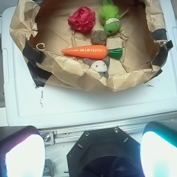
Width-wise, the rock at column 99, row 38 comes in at 3.2 centimetres.
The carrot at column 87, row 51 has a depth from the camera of 27.6 centimetres.
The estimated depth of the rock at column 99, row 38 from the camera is 27.9 centimetres.
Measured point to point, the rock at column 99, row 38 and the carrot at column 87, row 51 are 3.8 centimetres apart.
